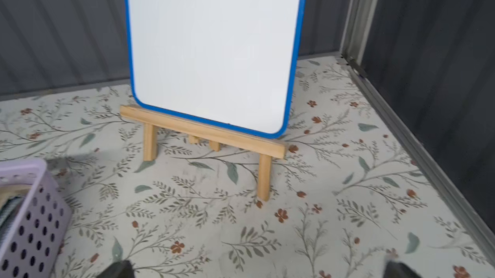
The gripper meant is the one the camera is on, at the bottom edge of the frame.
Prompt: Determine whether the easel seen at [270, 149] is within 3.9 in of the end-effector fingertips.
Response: no

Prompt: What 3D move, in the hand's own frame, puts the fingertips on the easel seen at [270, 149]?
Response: right 0.3 in, then down 2.5 in, then forward 7.5 in

